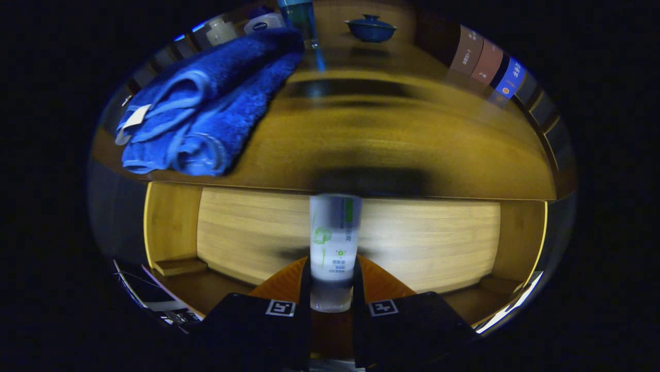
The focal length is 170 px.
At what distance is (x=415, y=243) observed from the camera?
16.8cm

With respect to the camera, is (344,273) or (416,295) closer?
(416,295)

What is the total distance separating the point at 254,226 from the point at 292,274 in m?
0.110

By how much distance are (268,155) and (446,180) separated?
10.4cm

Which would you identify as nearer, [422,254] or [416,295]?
[416,295]

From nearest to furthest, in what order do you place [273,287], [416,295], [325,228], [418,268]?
[416,295]
[273,287]
[325,228]
[418,268]

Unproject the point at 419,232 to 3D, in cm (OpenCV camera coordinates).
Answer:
(9.7, 5.2, 16.9)

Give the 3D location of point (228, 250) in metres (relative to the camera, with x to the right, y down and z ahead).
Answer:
(-0.144, 0.089, 0.185)

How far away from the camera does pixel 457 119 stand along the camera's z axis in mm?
89

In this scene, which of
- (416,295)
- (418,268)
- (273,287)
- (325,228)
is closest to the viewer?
(416,295)

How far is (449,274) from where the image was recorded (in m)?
0.158

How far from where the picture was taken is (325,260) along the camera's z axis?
11.2 cm

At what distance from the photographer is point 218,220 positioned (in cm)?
19.2

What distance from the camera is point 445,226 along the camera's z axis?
0.169 metres

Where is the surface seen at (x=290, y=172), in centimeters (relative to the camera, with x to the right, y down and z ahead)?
(-2.4, -1.2, 8.8)

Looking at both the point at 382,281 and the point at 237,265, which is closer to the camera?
the point at 382,281

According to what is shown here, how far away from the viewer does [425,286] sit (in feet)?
0.520

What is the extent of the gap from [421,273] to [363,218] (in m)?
0.109

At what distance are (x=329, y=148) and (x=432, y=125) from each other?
70 mm

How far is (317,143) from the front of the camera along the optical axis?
91 mm

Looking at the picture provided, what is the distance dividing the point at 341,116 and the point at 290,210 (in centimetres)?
13.2

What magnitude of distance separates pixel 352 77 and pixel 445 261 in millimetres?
248

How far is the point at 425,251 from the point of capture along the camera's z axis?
0.544 feet
